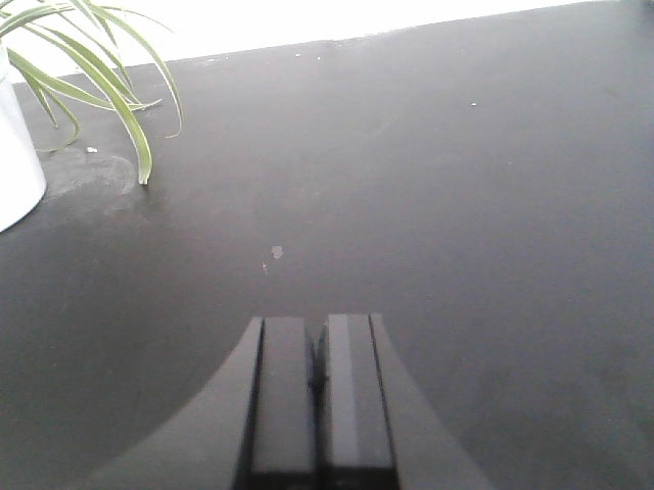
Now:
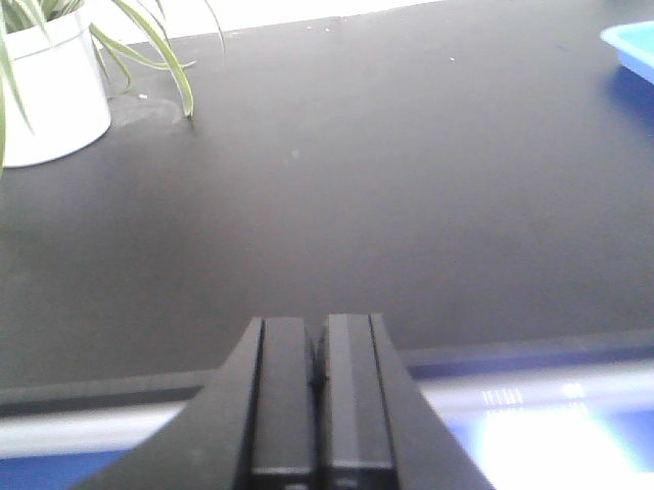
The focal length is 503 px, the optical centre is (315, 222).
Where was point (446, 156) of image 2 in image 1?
[485, 267]
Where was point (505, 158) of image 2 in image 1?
[570, 275]
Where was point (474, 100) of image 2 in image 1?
[511, 170]
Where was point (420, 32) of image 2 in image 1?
[429, 64]
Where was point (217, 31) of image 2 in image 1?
[189, 57]
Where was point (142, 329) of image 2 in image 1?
out of view
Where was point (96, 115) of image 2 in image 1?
[22, 187]
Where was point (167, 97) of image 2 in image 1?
[121, 151]
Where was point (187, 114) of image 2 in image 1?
[142, 182]
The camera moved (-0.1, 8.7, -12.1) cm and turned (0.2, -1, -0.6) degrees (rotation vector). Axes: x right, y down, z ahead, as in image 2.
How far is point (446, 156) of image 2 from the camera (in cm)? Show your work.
Match in image 1: (485, 267)
Lens distortion: small
With the camera's turn undone = (485, 267) rotated by (-0.2, 1, 0.6) degrees = (494, 271)
Parallax in y = 271 − 156 = 115 px
Pixels from centre = 271 − 222 = 49 px
Depth = (focal length × move down − pixels from centre × move ahead) / parallax = (503 × 8.7 − 49 × (-12.1)) / 115 = (4376.1 − (-592.9)) / 115 = 4969 / 115 = 43.2 cm
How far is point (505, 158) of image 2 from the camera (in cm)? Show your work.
Match in image 1: (570, 275)
Lens distortion: small
With the camera's turn undone = (570, 275) rotated by (-0.2, 1, 0.6) degrees = (581, 280)
Parallax in y = 280 − 158 = 122 px
Pixels from centre = 280 − 222 = 58 px
Depth = (focal length × move down − pixels from centre × move ahead) / parallax = (503 × 8.7 − 58 × (-12.1)) / 122 = (4376.1 − (-701.8)) / 122 = 5077.9 / 122 = 41.6 cm
